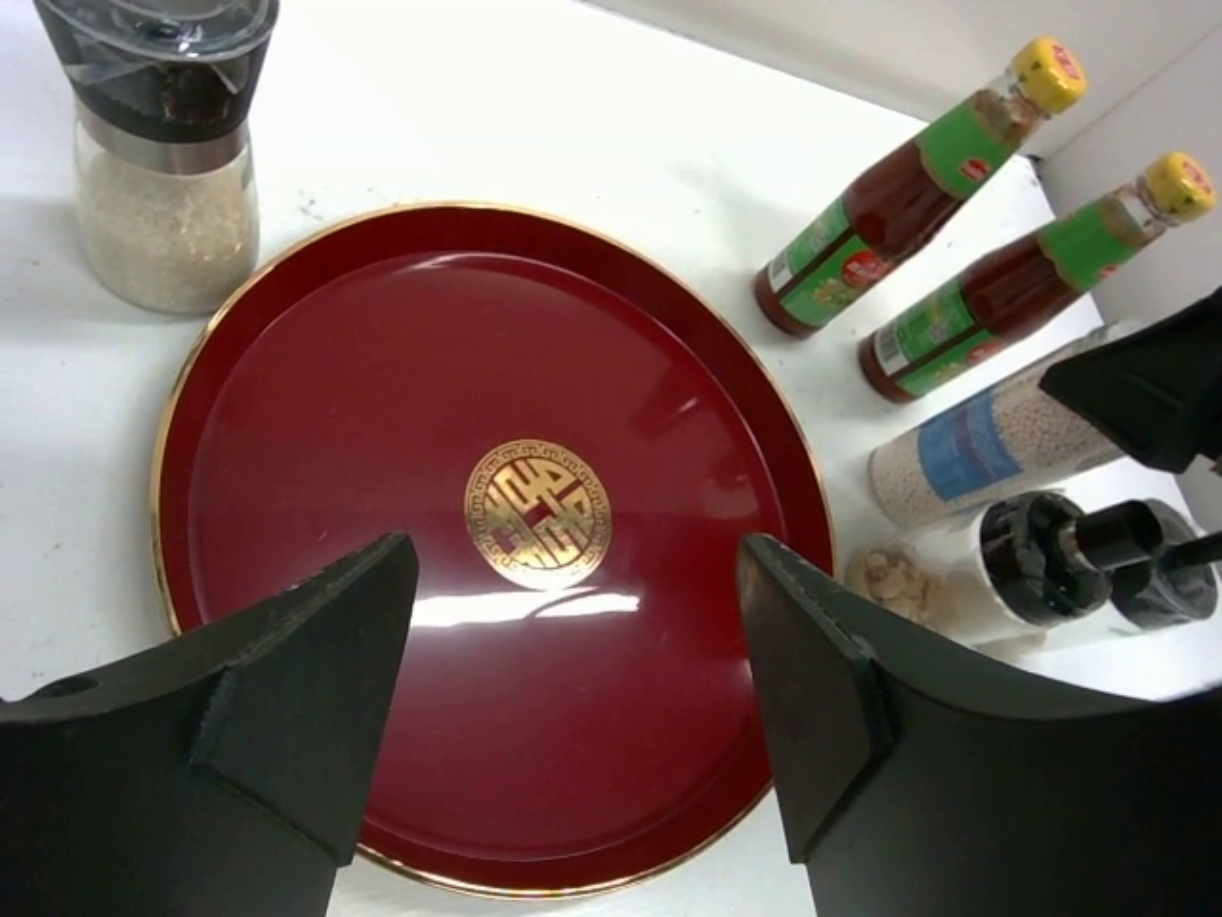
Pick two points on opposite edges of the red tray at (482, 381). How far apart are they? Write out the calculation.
Physical span: about 29.4 cm
Edges: (275, 263), (739, 816)
Apparent span = sqrt((739 - 275)^2 + (816 - 263)^2) = 722 px
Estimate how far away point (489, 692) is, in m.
0.296
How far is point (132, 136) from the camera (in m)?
0.225
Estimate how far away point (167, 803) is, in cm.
6.5
